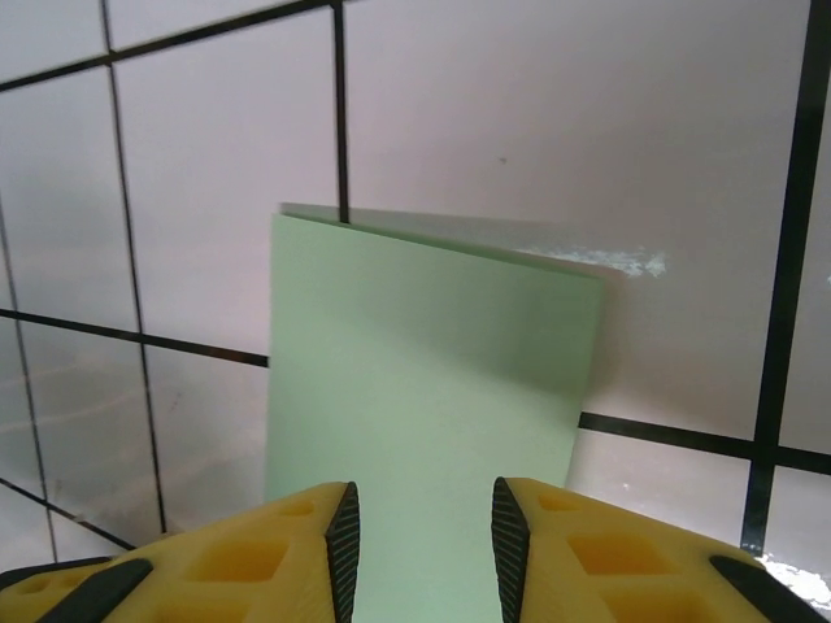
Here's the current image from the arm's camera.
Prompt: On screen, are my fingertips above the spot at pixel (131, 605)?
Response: yes

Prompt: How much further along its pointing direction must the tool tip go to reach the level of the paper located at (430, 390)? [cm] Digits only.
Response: 4.4

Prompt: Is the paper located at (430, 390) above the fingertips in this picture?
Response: yes

